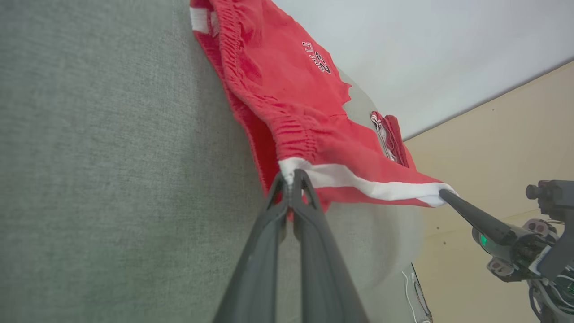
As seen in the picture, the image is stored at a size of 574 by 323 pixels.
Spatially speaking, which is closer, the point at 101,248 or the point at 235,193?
the point at 101,248

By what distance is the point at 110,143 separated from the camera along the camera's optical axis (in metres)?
0.127

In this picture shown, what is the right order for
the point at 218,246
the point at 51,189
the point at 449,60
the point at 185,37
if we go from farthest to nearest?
the point at 449,60 > the point at 185,37 > the point at 218,246 > the point at 51,189

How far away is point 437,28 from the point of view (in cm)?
68.8

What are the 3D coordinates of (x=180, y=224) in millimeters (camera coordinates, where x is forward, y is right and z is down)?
(145, -72, 36)

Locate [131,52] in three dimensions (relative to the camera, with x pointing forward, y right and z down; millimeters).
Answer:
(157, -117, -89)

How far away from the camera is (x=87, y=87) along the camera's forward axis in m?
0.127

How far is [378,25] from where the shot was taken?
0.651 meters

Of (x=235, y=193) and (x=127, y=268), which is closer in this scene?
(x=127, y=268)

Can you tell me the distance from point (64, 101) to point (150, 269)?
0.355 feet

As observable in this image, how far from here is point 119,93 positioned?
5.50 inches

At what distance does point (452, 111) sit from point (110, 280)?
144.4 centimetres

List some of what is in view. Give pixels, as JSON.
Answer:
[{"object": "shorts", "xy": [278, 85]}]

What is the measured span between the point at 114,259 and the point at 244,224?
89 millimetres

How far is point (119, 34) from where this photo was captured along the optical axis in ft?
0.508

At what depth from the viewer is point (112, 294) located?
0.360ft

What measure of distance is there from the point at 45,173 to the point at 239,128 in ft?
0.458

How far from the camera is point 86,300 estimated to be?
102 mm
